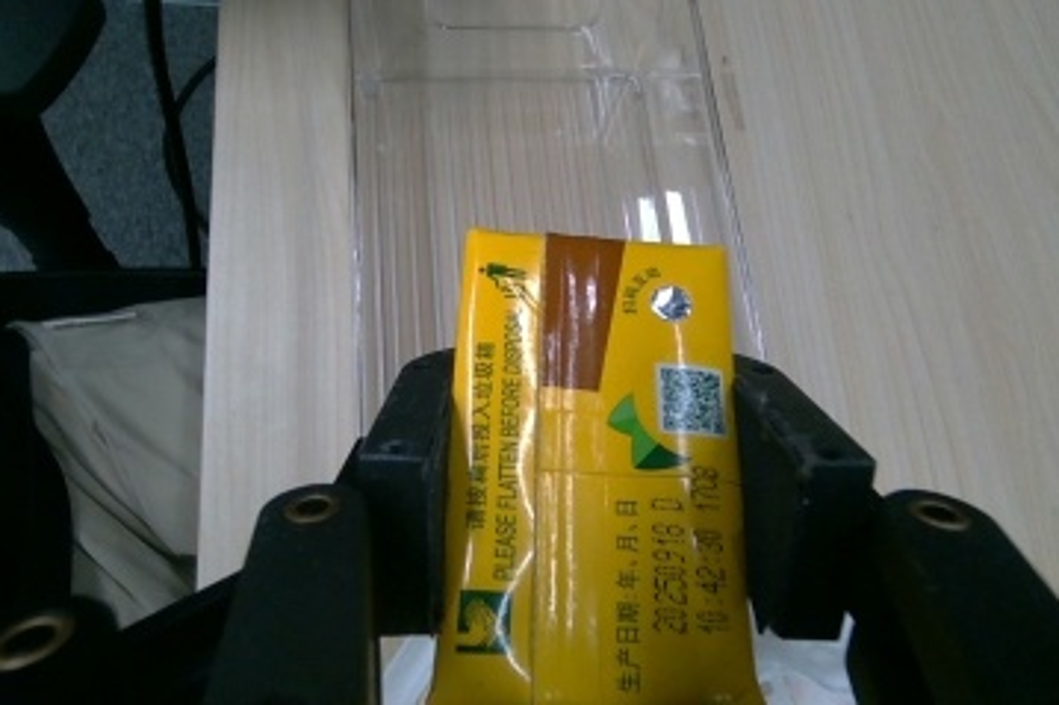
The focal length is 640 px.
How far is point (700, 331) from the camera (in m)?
0.080
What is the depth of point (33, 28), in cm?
28.4
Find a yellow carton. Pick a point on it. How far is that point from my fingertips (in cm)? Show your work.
Where the fingertips would meet: at (571, 400), depth ≈ 11.2 cm
Yellow carton: at (597, 606), depth ≈ 7.3 cm
Forward = object depth - fingertip depth = 7.3 - 11.2 = -3.9 cm
Right of the fingertips ≈ 0.0 cm
Down from the fingertips ≈ 2.1 cm
Distance = √(forward² + right² + down²) = √((-3.9)² + 0.0² + 2.1²) = 4.4 cm
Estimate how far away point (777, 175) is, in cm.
36.1
